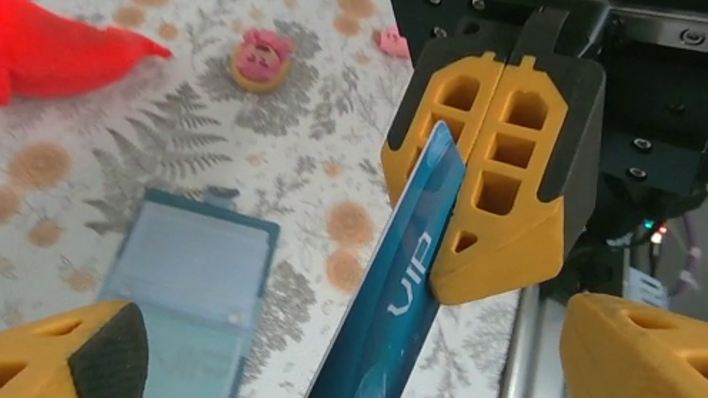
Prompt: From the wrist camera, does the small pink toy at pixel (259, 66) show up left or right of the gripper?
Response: Left, that's it.

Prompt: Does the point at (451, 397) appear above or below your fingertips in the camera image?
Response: The point at (451, 397) appears below the fingertips in the camera image.

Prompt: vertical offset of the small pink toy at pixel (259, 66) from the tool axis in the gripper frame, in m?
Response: You'd move 0.099 m down.

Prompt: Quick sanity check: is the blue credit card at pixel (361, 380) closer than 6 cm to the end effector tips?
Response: Yes

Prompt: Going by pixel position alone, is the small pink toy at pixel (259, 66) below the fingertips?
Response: No.

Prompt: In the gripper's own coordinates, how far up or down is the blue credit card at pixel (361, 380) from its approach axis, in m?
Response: Shift 0.034 m down.

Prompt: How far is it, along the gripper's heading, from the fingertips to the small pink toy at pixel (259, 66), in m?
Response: It's 0.393 m.

